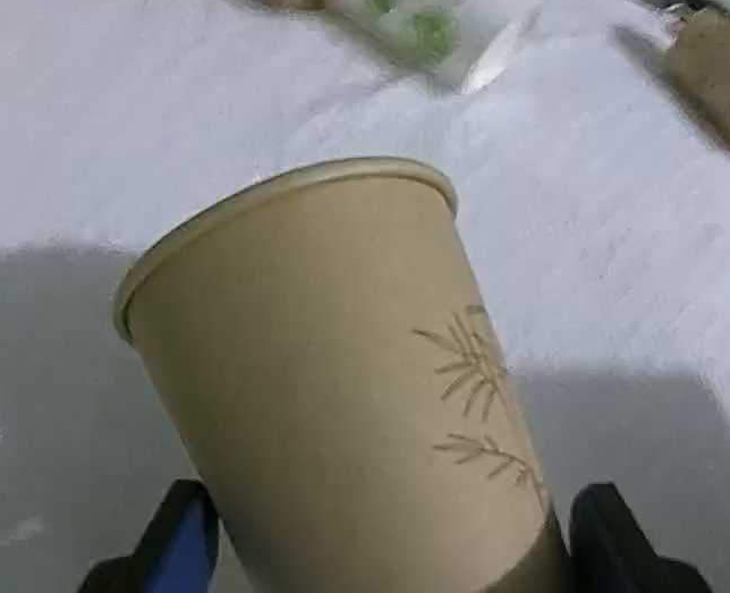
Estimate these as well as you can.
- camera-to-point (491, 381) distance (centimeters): 11.0
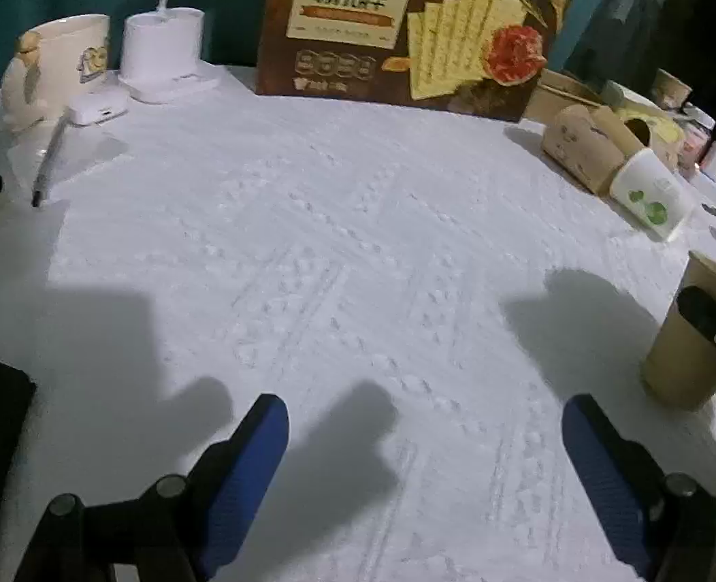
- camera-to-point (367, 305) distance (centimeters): 22.3
